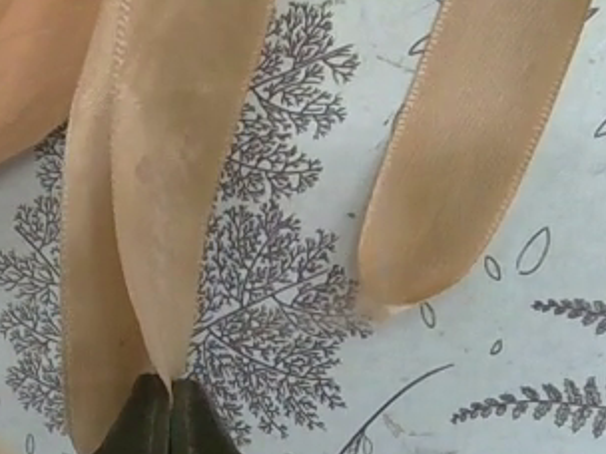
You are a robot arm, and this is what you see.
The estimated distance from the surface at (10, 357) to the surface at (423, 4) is 12.3 cm.
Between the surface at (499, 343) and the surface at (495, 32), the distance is 6.0 cm.
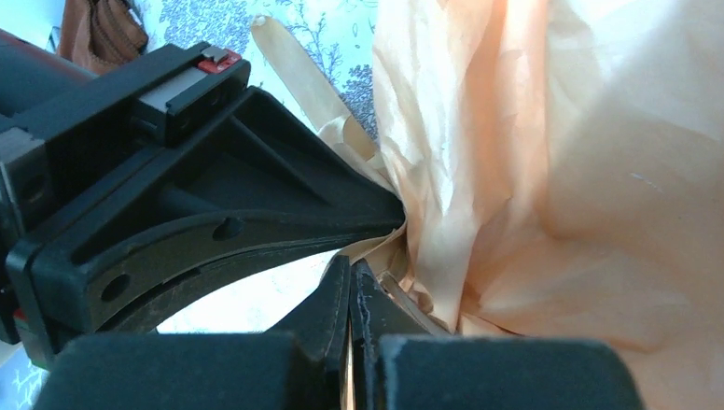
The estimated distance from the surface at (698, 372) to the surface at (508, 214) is 8.4 cm.
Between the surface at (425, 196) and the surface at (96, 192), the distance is 10.7 cm.
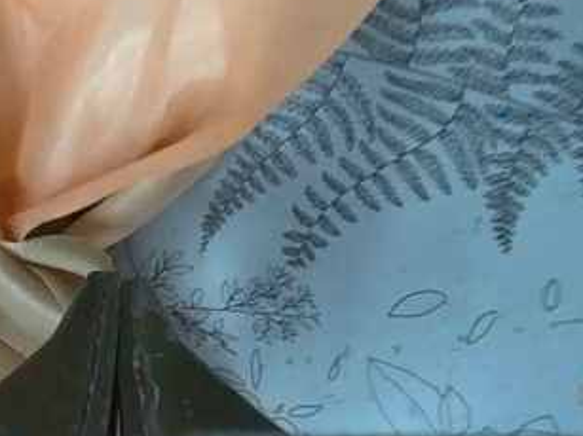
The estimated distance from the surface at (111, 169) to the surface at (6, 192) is 2.8 cm.
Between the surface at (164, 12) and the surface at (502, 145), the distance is 7.3 cm.
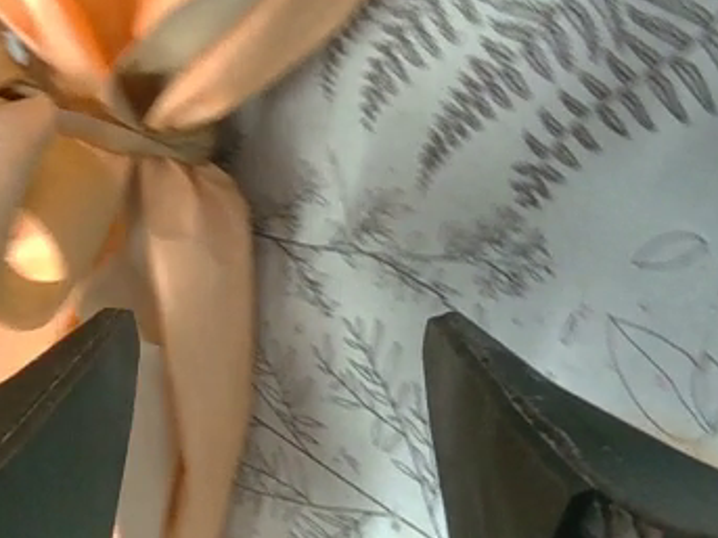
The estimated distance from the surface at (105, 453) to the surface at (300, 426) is 9.6 cm.
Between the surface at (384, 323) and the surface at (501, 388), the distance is 9.2 cm.
